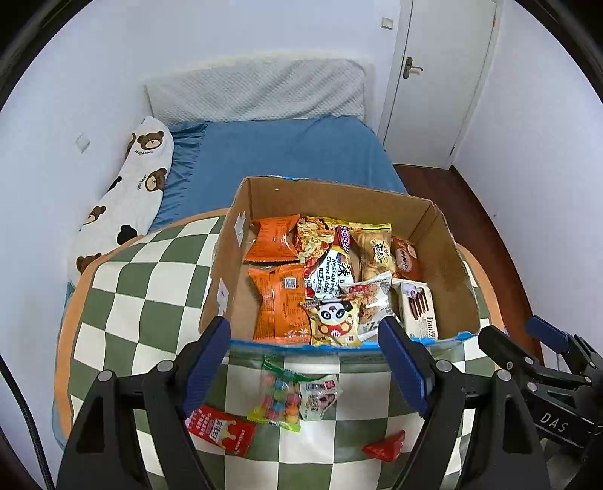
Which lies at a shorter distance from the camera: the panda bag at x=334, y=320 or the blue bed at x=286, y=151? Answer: the panda bag
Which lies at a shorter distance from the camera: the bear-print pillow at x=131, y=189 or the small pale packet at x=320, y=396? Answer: the small pale packet
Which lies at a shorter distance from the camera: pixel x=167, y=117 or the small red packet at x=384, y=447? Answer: the small red packet at x=384, y=447
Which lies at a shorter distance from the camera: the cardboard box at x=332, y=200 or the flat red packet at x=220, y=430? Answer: the flat red packet
